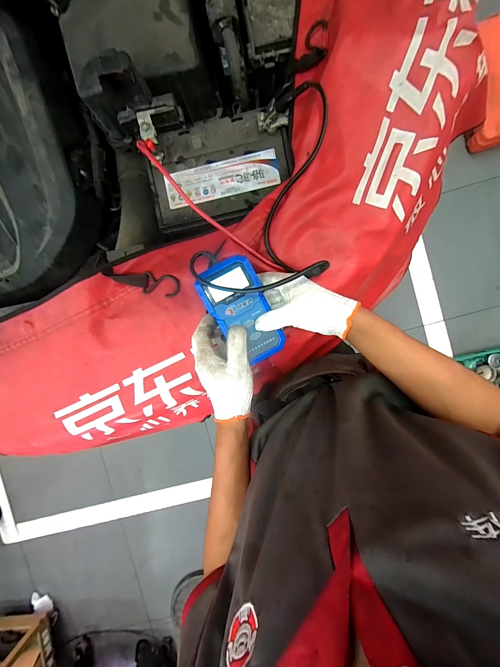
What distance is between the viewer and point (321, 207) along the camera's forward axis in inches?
14.80

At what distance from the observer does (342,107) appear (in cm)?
35.3

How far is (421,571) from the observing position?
149 millimetres

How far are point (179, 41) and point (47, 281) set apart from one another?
0.52 m

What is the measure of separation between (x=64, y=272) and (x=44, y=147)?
24.0 cm

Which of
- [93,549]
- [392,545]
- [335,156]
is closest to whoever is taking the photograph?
[392,545]

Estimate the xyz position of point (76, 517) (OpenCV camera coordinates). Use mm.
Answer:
(-1114, 1188, 1761)

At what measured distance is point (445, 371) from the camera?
0.984 ft

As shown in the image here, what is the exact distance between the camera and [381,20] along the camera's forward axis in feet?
1.11

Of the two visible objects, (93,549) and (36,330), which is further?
(93,549)

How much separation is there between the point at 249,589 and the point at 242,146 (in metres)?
0.58

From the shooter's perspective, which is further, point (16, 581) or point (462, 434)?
point (16, 581)

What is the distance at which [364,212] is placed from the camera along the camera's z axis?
0.38 m

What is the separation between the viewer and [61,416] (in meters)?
0.46

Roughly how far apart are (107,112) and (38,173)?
0.18 meters

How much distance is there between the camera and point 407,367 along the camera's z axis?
0.31 m

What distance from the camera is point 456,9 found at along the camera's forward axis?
1.061 feet

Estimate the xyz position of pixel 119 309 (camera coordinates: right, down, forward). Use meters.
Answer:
(-0.203, -0.038, 0.422)

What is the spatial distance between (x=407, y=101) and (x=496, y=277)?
137.7cm

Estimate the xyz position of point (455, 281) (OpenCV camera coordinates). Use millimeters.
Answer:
(1022, -258, 1283)

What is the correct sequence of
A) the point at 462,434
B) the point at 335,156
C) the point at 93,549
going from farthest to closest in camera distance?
the point at 93,549, the point at 335,156, the point at 462,434

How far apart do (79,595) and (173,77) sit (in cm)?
255.0

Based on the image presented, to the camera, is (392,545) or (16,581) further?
(16,581)
